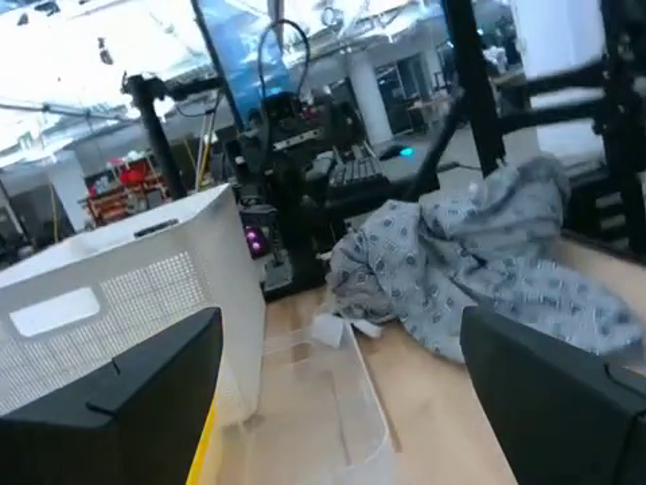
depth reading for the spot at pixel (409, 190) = 79.6 centimetres.
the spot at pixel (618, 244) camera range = 79.6 centimetres.
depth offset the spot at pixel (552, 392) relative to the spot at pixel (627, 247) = -72.4 centimetres.
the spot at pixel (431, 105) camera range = 512.3 centimetres.
